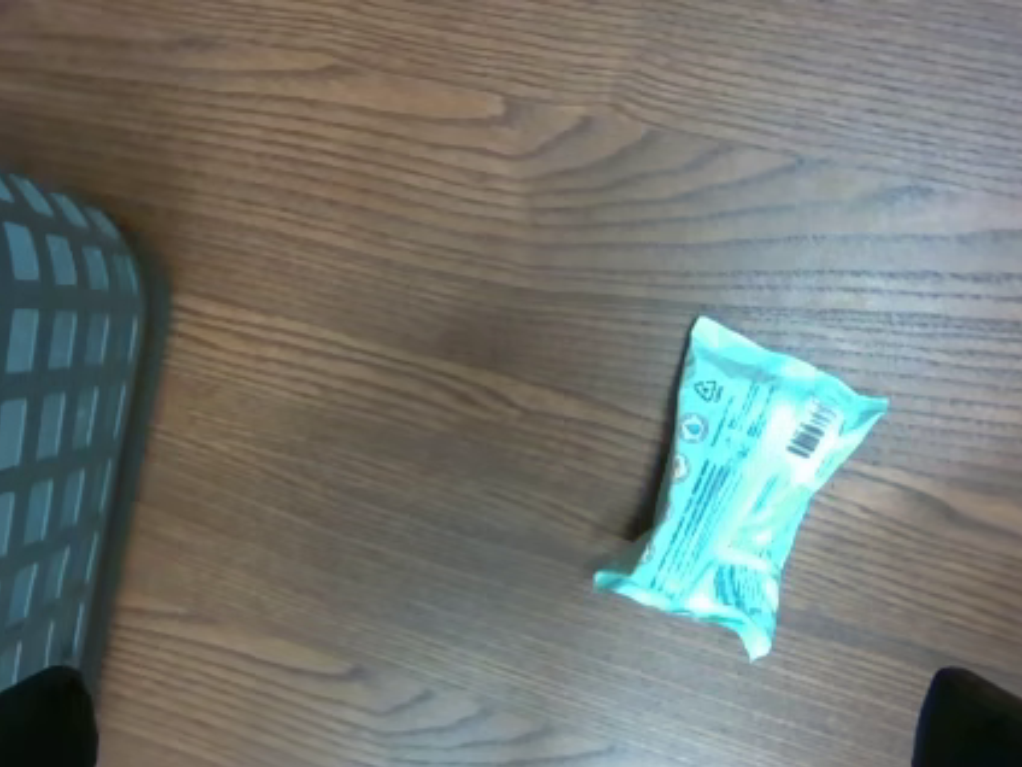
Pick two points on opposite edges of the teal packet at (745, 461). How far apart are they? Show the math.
Actual span ≈ 12.2 cm
Edges: (674, 613), (794, 357)
Apparent span = √((794 − 674)² + (613 − 357)²) = 283 px
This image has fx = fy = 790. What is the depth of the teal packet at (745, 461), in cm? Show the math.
Depth = focal length × actual span ÷ apparent span = 790 × 12.2 ÷ 283 = 34.1 cm
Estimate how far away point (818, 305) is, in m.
0.34
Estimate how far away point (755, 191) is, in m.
0.34
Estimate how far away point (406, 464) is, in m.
0.38
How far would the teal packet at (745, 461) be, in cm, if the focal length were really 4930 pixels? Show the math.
Depth = focal length × actual span ÷ apparent span = 4930 × 12.2 ÷ 283 = 212.5 cm
